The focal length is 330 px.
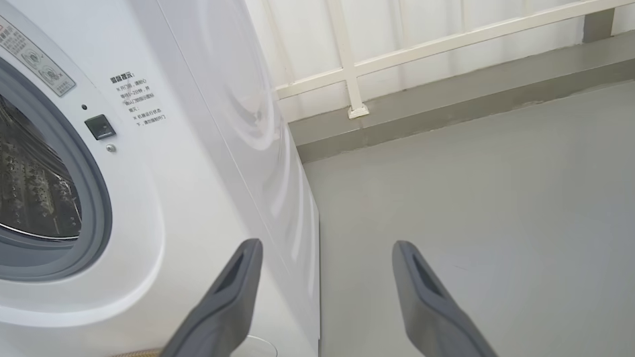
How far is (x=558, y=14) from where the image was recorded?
100.5cm

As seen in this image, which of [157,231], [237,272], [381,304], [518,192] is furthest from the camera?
[518,192]

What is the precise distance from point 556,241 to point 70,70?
0.75 metres

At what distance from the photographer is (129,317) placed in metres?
0.45

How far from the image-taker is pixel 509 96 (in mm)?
1040

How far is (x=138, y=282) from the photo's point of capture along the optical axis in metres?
0.43

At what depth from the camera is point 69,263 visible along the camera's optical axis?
1.381ft

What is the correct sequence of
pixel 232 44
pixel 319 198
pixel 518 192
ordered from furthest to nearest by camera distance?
pixel 319 198 → pixel 518 192 → pixel 232 44

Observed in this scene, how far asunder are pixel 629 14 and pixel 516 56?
36.0cm

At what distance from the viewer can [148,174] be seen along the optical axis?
337 mm

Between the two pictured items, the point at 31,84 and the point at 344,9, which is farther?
the point at 344,9

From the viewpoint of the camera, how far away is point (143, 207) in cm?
37.0

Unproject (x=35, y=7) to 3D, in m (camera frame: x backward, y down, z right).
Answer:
(-0.257, -0.134, -0.221)

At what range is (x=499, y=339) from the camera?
48.0cm

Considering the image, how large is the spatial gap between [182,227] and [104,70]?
0.17m

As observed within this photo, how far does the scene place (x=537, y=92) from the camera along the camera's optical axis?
1.03 meters

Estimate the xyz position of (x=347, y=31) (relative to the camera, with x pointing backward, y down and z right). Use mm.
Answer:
(-1049, -454, 91)

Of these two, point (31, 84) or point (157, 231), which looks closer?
point (31, 84)

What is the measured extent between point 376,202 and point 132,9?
0.69 m

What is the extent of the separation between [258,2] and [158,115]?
2.877 ft

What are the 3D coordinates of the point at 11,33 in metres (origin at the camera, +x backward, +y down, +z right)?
(-0.278, -0.124, -0.261)

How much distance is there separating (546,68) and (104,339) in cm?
133.9

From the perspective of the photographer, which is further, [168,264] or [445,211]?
[445,211]
